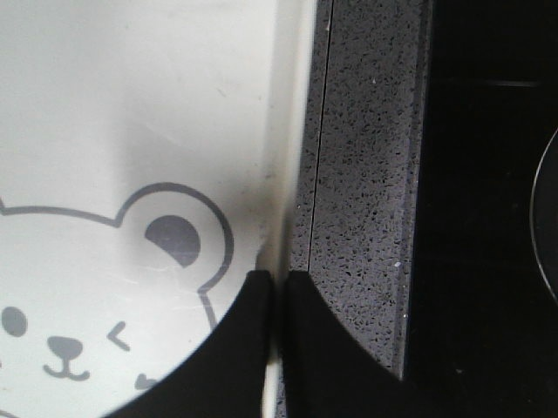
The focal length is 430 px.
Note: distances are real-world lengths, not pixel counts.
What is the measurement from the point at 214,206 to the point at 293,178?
0.089 ft

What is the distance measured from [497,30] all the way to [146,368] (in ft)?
0.841

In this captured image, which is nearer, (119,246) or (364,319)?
(119,246)

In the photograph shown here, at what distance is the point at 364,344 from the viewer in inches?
10.29

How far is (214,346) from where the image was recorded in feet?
0.262

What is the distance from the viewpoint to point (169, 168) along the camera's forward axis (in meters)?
0.138

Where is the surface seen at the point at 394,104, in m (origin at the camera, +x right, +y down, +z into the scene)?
(0.072, -0.056, 0.268)

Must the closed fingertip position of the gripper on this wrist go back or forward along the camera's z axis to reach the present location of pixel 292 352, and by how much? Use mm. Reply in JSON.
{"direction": "back", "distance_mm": 29}

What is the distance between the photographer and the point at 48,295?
0.146 m

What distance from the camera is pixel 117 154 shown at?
138mm

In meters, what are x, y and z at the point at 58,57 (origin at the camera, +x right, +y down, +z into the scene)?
(-0.067, -0.042, 0.134)

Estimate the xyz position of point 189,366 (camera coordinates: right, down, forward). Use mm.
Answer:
(-15, 28, 72)

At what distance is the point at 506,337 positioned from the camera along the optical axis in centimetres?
24.3

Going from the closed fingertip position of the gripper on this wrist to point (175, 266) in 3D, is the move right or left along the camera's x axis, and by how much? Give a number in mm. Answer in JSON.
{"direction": "left", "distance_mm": 34}

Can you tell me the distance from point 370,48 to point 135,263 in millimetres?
202

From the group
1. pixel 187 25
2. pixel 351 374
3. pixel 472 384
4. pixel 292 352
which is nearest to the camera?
pixel 351 374

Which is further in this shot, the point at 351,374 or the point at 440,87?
the point at 440,87

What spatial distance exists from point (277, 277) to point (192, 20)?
0.082 m

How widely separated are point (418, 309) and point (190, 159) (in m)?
0.178

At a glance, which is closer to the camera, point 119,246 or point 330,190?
point 119,246

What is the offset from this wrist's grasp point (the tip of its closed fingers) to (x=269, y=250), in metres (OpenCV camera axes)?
(-0.003, -0.013, 0.012)

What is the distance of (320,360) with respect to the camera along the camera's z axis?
0.076 metres

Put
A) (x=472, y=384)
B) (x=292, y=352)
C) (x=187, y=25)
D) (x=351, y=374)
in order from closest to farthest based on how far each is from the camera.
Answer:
(x=351, y=374), (x=292, y=352), (x=187, y=25), (x=472, y=384)

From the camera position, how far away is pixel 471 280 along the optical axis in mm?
248

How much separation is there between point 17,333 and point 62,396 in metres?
0.026

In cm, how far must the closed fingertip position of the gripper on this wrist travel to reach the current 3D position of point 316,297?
2.2

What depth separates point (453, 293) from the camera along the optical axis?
25.0 cm
